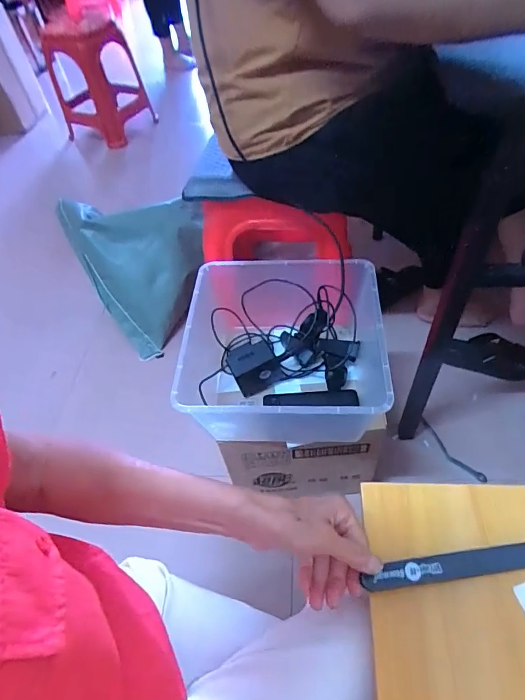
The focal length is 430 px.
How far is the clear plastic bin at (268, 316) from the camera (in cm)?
70.1
